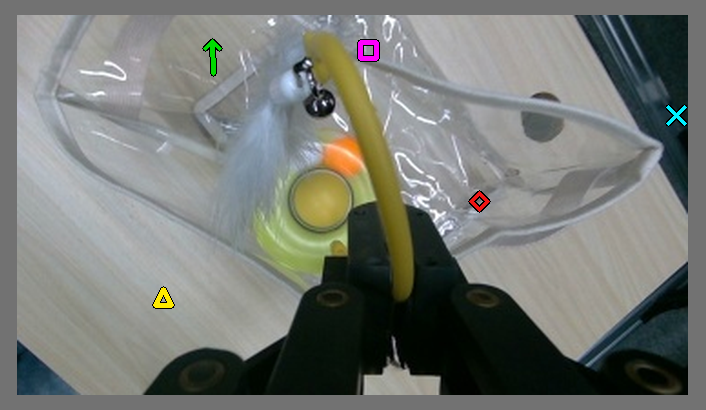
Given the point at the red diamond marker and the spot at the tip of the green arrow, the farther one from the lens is the point at the red diamond marker.
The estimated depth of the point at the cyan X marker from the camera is 1.157 meters.
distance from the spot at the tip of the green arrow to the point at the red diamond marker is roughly 0.290 meters
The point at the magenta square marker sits 0.365 meters from the camera.
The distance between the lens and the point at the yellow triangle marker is 0.361 meters.
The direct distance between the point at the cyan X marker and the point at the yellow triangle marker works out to 1.420 meters.
